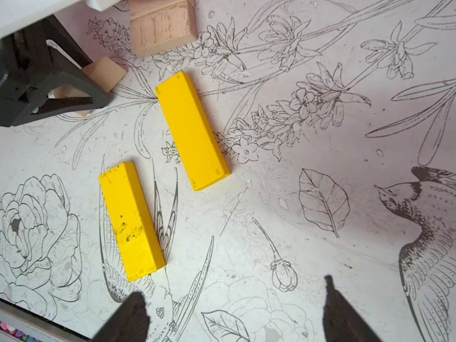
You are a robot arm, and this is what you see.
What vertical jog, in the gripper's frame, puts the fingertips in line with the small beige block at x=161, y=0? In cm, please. 8.7 centimetres up
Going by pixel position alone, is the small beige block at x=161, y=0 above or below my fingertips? Above
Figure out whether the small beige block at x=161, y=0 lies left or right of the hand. Left
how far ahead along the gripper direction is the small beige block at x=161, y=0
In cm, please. Roughly 21.2 centimetres
